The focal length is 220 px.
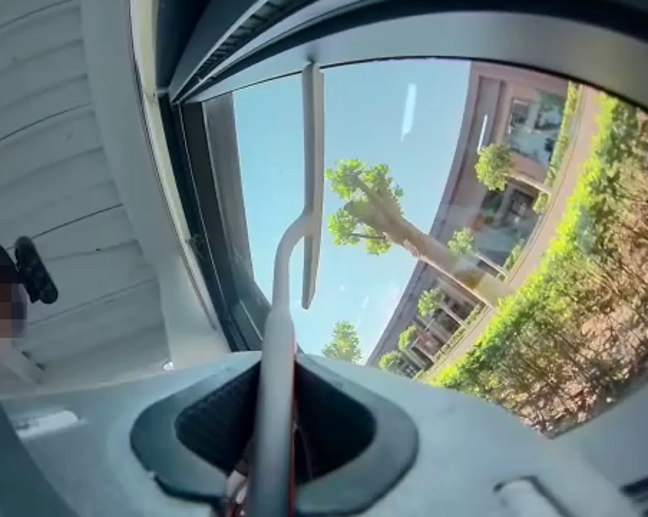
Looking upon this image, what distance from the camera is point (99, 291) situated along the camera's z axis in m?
1.15

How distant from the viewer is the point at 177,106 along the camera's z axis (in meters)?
0.33

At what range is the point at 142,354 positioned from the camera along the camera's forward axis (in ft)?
5.47

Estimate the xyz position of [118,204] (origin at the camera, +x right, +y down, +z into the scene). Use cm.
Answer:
(-133.5, -35.5, 100.2)

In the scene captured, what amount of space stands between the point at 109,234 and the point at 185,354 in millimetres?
1146

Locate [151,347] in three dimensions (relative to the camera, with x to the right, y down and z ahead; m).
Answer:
(-1.737, 0.961, 1.711)

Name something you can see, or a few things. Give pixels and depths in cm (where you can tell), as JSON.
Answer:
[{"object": "blade", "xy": [311, 165]}, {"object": "squeegee shaft", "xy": [277, 351], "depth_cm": 9.5}]

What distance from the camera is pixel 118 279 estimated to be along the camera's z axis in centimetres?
122.4

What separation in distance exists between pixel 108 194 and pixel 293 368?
1.65m

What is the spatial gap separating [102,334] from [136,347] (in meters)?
0.39

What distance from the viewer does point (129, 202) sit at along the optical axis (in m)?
0.97

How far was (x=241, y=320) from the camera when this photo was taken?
2.535 ft

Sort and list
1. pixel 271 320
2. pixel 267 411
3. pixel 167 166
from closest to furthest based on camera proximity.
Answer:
pixel 267 411 < pixel 271 320 < pixel 167 166

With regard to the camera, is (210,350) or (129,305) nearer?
(210,350)

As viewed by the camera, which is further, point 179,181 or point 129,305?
point 129,305

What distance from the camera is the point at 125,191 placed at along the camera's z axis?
92.4 cm

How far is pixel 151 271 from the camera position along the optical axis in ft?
4.56

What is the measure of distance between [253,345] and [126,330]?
1.77 metres
